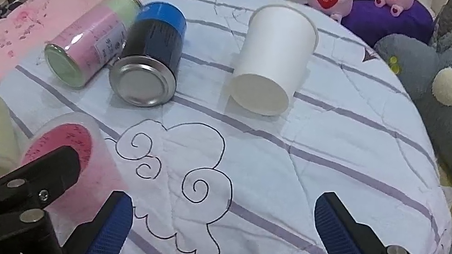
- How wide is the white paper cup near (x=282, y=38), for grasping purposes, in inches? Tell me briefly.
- To fit around the white paper cup near (x=282, y=38), the fingers should spread 2.3in.
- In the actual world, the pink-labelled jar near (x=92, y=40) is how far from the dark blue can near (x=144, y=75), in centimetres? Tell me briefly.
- From the pink-labelled jar near (x=92, y=40) to the dark blue can near (x=144, y=75) it is 10.3cm.
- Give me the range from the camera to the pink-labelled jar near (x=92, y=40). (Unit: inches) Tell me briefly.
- The distance from the camera to the pink-labelled jar near (x=92, y=40) is 11.4in.
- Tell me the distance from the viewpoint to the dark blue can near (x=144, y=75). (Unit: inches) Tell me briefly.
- Relative to the camera, the dark blue can near (x=144, y=75) sits at a depth of 9.6in.
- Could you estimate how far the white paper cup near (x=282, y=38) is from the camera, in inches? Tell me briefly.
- The distance from the camera to the white paper cup near (x=282, y=38) is 9.1in.
